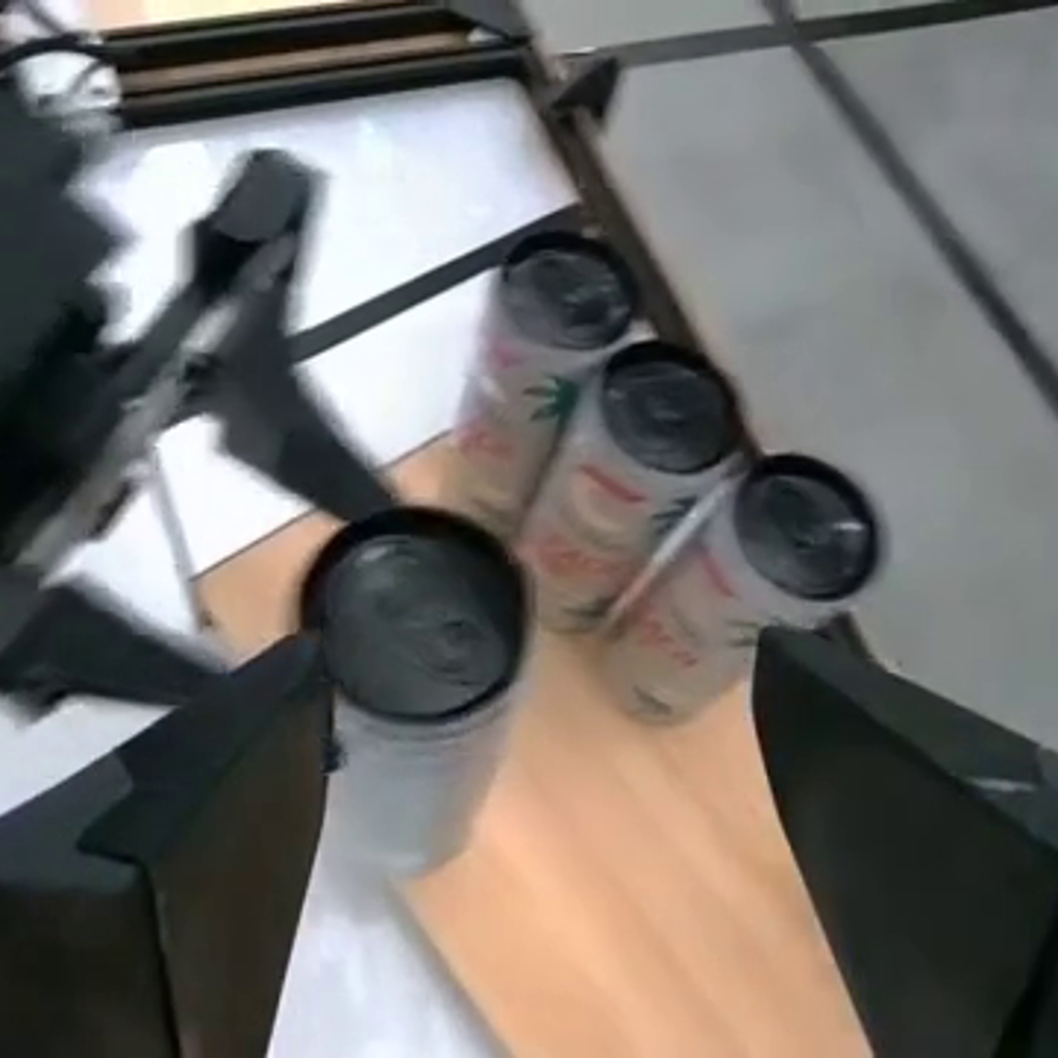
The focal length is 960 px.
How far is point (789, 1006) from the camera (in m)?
0.394
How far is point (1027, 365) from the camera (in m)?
1.752
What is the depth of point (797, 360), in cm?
168.7
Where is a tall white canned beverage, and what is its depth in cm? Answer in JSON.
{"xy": [653, 442], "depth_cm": 32.6}
